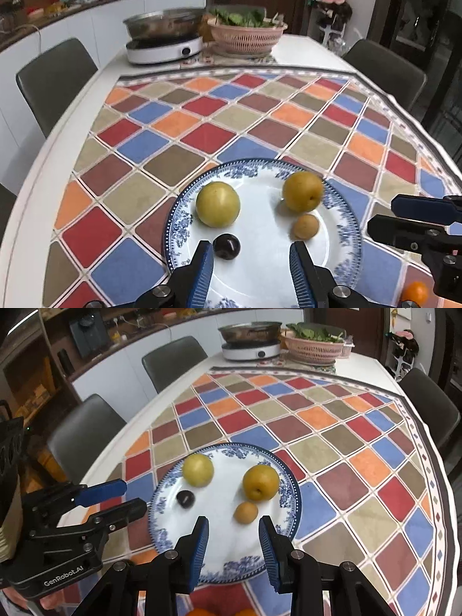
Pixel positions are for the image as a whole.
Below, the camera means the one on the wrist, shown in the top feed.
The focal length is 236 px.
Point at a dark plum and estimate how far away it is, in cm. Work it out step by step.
Pixel: (226, 247)
Edges: (226, 233), (226, 260)
Span in pixels = 260 - 233 = 27 px
Real span: about 2.7 cm
Depth = focal length * real span / span in pixels = 236 * 2.7 / 27 = 23.6 cm
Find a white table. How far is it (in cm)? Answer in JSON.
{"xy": [74, 127], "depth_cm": 37.5}
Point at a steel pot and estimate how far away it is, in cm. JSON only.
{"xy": [164, 31], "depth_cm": 51.7}
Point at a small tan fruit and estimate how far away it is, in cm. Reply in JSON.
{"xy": [306, 227], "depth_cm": 24.6}
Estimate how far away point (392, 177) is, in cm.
34.2
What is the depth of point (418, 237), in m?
0.102
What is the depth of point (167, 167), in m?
0.318
